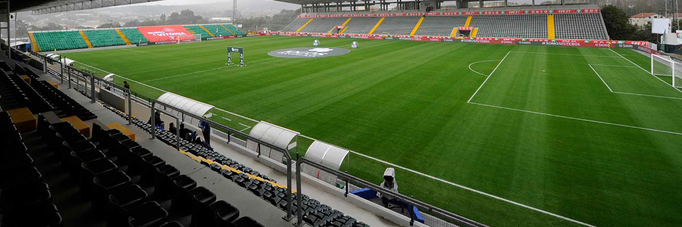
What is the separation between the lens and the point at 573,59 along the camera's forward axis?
30.5 metres

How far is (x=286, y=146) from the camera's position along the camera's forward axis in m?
9.45

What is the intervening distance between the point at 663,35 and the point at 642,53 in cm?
271

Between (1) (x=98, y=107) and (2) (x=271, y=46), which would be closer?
(1) (x=98, y=107)

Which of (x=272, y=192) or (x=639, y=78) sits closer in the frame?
(x=272, y=192)

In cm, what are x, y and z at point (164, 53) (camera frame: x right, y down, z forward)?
(-1830, -622, 3666)

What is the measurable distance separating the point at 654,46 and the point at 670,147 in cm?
3237

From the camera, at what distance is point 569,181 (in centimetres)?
888

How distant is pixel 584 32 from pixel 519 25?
832cm

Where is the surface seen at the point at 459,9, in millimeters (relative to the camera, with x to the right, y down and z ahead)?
(20367, -17917, 61125)

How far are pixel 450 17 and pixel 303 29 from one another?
27472mm

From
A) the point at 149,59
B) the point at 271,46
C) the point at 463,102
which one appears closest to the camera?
the point at 463,102

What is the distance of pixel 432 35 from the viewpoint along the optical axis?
54094mm

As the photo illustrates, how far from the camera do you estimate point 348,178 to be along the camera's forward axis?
5285mm

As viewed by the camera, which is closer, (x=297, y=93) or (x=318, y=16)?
(x=297, y=93)

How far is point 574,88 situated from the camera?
63.2ft

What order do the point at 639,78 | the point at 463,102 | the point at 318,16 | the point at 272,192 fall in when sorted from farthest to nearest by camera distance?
1. the point at 318,16
2. the point at 639,78
3. the point at 463,102
4. the point at 272,192

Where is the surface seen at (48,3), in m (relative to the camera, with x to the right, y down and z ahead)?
(-22.65, -8.52, 27.41)

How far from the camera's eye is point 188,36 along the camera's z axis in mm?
58094

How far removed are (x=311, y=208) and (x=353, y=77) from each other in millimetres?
17078

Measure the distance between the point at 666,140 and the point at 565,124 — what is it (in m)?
2.84

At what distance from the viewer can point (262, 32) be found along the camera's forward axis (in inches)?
2657

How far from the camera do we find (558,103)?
16250 mm
